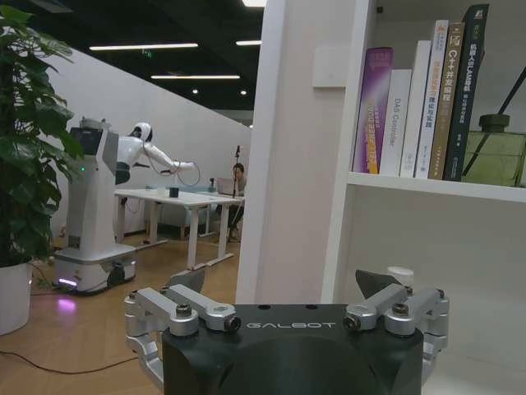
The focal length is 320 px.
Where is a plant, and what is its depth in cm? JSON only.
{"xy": [35, 115], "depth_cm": 169.0}
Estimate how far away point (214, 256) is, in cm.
399.7
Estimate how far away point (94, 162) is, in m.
2.399
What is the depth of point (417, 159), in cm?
50.1
